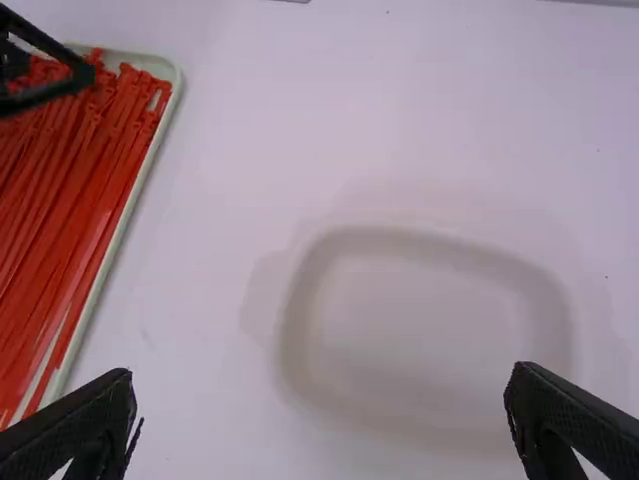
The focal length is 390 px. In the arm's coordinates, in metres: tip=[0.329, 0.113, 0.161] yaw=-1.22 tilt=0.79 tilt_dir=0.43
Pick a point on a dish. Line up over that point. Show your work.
Dish: pixel (419, 320)
Where the gripper would land: (348, 381)
Offset right in the image ~ 0.053 m
Offset up in the image ~ 0.042 m
Image right, in the arm's axes = (cos(yaw), sin(yaw)) = (cos(-1.22), sin(-1.22)) = (0.344, -0.939)
Image up, in the arm's axes = (-sin(yaw), cos(yaw)) = (0.939, 0.344)
Move = offset right * image right + offset up * image up = 0.053 * (0.344, -0.939) + 0.042 * (0.939, 0.344) = (0.058, -0.035) m
Target = tip + move = (0.329, 0.113) + (0.058, -0.035) = (0.387, 0.078) m
Length of the move = sqrt(0.058**2 + (-0.035)**2) = 0.068 m
Lined up already (within 0.02 m)? 0.068 >= 0.02, so no
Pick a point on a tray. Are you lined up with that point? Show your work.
Tray: pixel (150, 130)
Where the gripper would land: (348, 381)
Offset right in the image ~ -0.170 m
Offset up in the image ~ 0.213 m
Image right, in the arm's axes = (cos(yaw), sin(yaw)) = (cos(-1.22), sin(-1.22)) = (0.344, -0.939)
Image up, in the arm's axes = (-sin(yaw), cos(yaw)) = (0.939, 0.344)
Move = offset right * image right + offset up * image up = -0.170 * (0.344, -0.939) + 0.213 * (0.939, 0.344) = (0.142, 0.233) m
Target = tip + move = (0.329, 0.113) + (0.142, 0.233) = (0.471, 0.346) m
Length of the move = sqrt(0.142**2 + 0.233**2) = 0.273 m
Lined up (within 0.02 m)? 0.273 >= 0.02, so no
